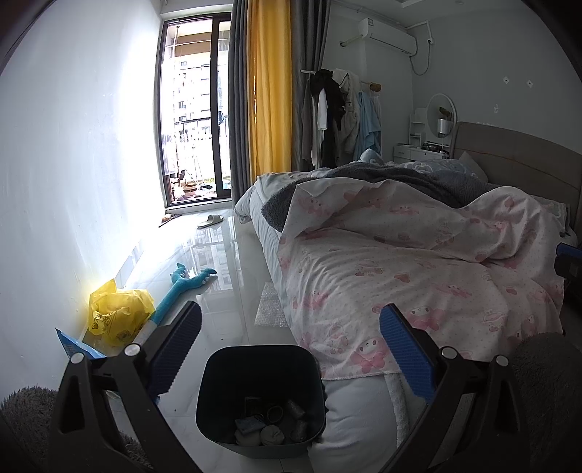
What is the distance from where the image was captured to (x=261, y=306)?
941 millimetres

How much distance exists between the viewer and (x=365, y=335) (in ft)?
0.91

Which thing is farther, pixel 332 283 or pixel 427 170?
pixel 427 170

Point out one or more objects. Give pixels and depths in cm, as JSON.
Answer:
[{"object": "bed", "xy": [418, 262], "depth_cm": 39.9}, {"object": "floor", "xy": [232, 291], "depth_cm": 103.9}, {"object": "bin", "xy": [260, 399], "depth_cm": 50.6}]

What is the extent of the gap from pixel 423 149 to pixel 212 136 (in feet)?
7.73

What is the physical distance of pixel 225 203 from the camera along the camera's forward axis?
7.278ft

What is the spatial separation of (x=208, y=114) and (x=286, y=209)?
2151mm

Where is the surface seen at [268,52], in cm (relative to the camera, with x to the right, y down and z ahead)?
(-19.2, -176.6, 153.7)

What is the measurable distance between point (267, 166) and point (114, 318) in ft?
5.83

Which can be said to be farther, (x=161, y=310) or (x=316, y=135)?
(x=316, y=135)

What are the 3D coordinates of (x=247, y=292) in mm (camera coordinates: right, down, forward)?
(-200, 242, 1035)

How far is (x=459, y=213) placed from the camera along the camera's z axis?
447 millimetres

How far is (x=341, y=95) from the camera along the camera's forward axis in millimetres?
1710

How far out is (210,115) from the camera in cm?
194.5

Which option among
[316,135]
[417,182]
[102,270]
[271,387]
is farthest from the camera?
[316,135]

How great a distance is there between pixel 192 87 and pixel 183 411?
8.747ft

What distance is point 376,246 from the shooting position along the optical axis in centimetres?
47.7

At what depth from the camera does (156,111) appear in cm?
168.7
